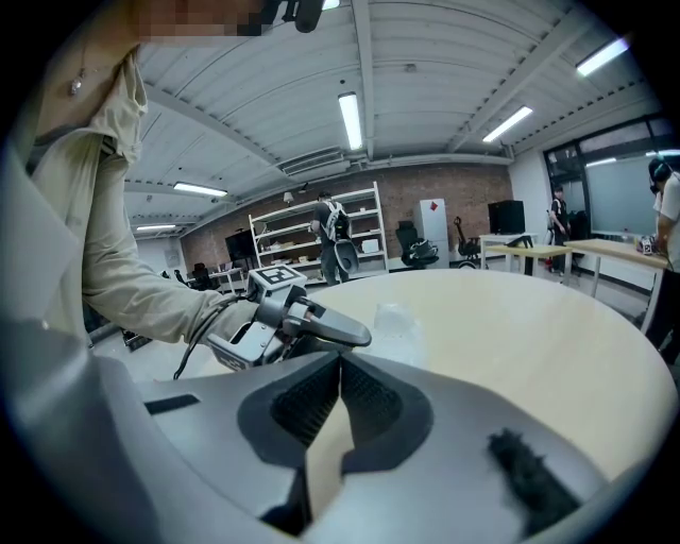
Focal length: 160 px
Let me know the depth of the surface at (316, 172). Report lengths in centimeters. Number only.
320.3
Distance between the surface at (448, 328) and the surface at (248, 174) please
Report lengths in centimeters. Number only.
426.1
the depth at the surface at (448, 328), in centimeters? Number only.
29.0
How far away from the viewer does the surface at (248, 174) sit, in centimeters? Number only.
298.0
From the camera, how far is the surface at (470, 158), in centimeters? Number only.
278.7
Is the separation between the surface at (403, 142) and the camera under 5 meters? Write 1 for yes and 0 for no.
1
